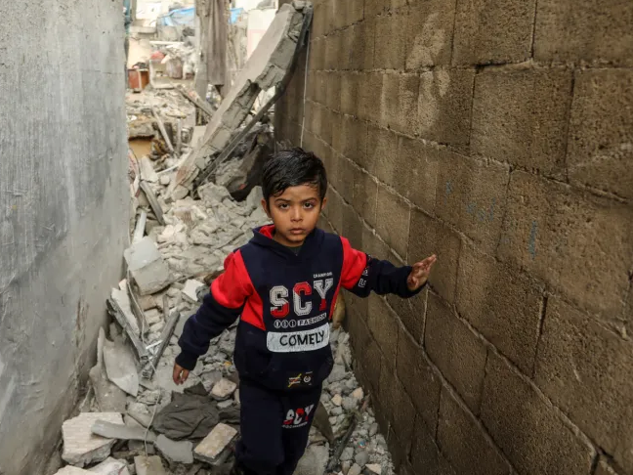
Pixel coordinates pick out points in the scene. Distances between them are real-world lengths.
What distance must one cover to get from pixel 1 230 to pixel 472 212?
6.07 ft

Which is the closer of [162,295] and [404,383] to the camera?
[404,383]

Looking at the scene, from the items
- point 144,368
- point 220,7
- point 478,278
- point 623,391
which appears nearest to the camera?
point 623,391

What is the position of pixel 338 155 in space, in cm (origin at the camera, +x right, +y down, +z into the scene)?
(16, -61, 446)

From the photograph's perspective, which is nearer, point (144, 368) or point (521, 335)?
point (521, 335)

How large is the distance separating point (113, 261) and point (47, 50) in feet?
6.95

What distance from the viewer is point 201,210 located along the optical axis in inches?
272

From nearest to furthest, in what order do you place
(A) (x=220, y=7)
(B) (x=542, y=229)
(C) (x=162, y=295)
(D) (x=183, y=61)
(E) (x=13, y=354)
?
(B) (x=542, y=229) → (E) (x=13, y=354) → (C) (x=162, y=295) → (A) (x=220, y=7) → (D) (x=183, y=61)

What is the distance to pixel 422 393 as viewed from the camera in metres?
2.62

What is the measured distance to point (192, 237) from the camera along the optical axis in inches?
245

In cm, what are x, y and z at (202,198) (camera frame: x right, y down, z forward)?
(-143, -48, 726)

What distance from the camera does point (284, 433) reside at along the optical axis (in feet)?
8.69

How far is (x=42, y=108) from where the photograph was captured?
9.23ft

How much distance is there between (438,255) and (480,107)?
626mm

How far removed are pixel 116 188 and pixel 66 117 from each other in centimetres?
154

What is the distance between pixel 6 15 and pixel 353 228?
7.85 feet

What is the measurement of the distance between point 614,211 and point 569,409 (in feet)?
1.69

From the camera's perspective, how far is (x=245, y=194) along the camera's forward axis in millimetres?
7694

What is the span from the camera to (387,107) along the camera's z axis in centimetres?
316

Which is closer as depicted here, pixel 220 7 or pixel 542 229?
pixel 542 229

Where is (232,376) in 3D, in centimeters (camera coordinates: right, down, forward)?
(-56, 92, 383)

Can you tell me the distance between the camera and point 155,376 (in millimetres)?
3840

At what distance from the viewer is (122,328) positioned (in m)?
4.24
